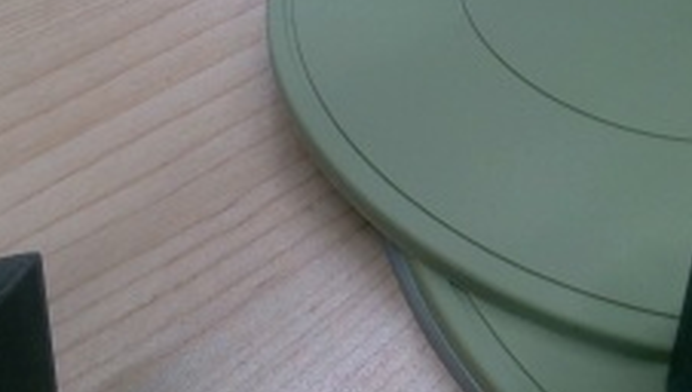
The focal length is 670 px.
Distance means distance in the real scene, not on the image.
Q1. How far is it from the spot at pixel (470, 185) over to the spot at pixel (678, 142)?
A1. About 0.038m.

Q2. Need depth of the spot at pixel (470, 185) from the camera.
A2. About 0.114m.

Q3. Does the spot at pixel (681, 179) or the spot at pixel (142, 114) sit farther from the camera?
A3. The spot at pixel (142, 114).

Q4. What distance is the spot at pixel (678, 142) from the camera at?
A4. About 0.122m.

